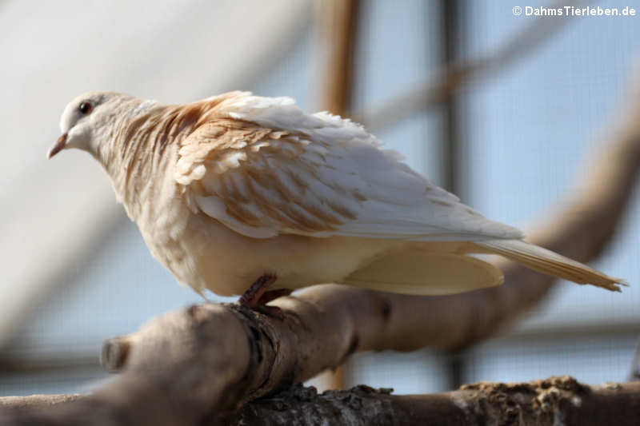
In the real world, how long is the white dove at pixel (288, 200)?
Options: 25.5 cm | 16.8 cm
25.5 cm
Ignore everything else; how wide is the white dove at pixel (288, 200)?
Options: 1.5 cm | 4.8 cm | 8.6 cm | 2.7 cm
8.6 cm
